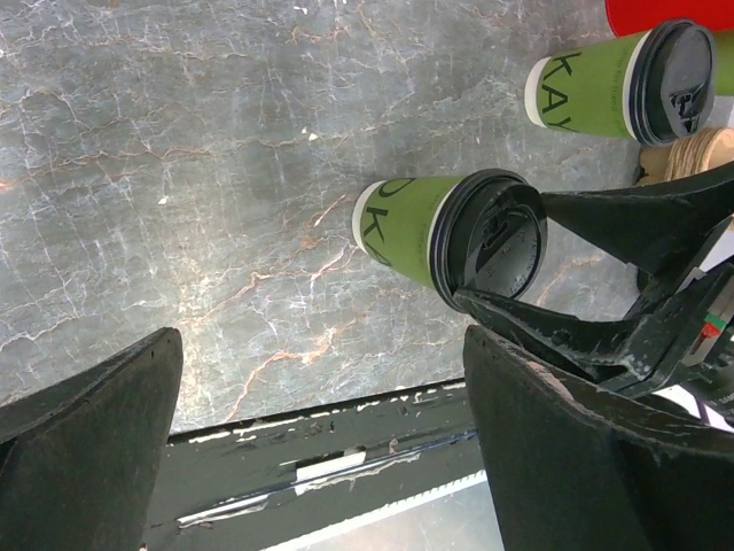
To line the gripper up with the black lid at (671, 86), it needs to move 25cm to the right.
The approach depth from the fingertips to the black lid at (671, 86) is about 24cm.
